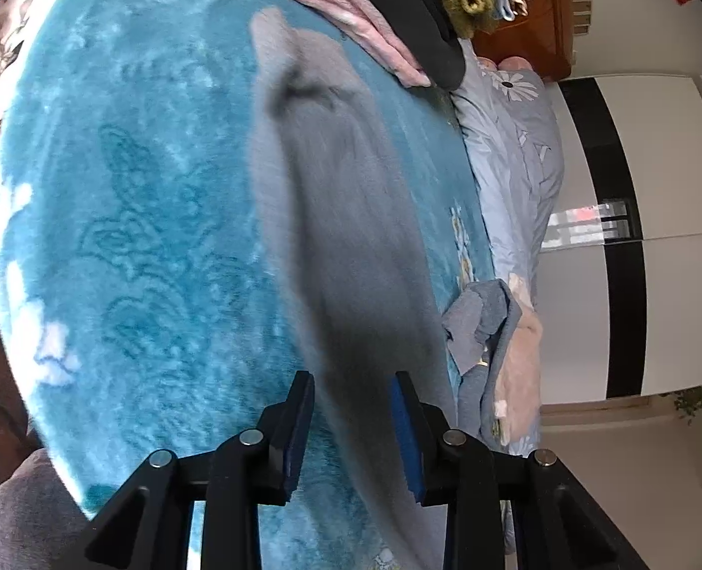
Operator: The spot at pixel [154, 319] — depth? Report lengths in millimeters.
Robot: 96 millimeters
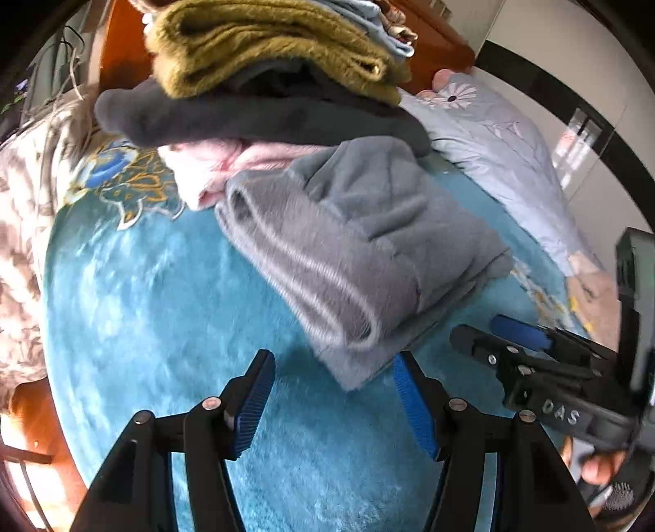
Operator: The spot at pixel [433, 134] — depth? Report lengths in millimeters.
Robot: 545 millimeters
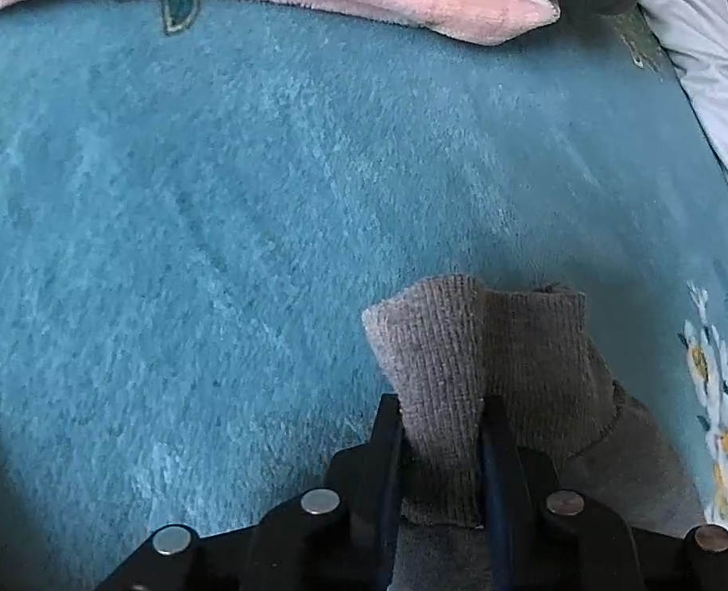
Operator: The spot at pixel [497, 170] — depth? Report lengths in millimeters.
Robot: 183 millimeters
